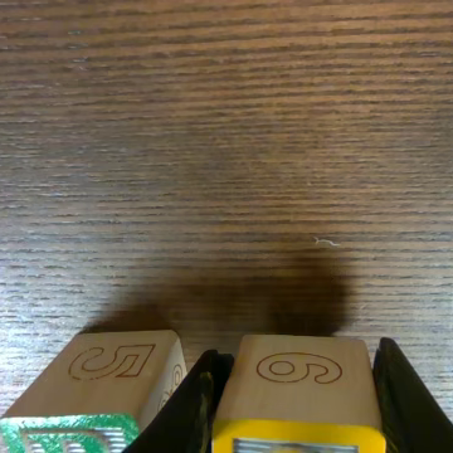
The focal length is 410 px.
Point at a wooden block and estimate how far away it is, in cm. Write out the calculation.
Position in the image: (298, 402)
Edge pixels: (223, 393), (375, 393)
Apparent size = 375 − 223 = 152 px
Real size ≈ 2.8 cm
Depth = focal length × real size / apparent size = 410 × 2.8 / 152 = 7.6 cm
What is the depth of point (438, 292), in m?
0.105
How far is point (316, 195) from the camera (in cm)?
9.9
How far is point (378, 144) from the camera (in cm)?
9.4
